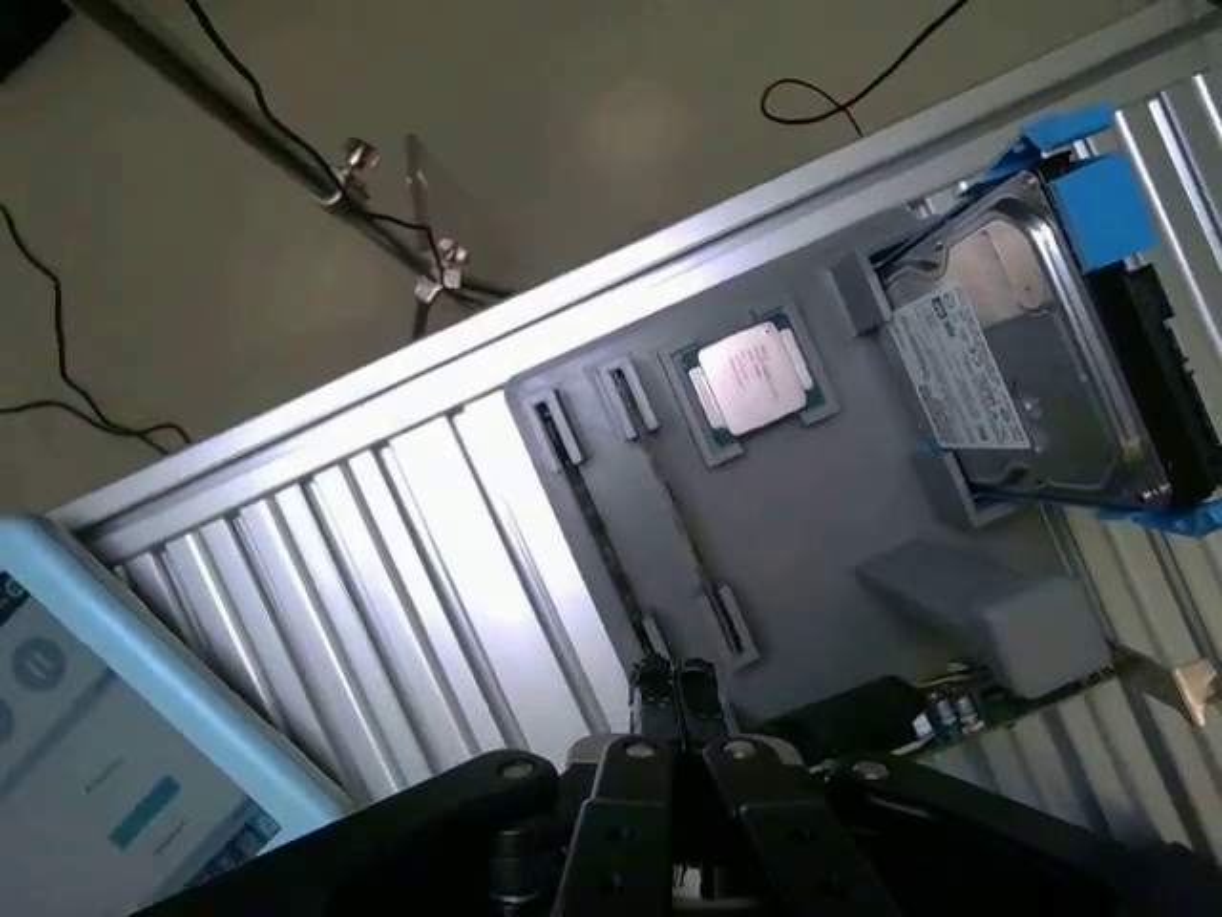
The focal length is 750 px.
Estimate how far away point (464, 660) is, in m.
0.36
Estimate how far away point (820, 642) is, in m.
0.34
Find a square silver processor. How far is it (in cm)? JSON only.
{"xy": [753, 381], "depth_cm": 33.2}
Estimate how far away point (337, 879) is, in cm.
7.8
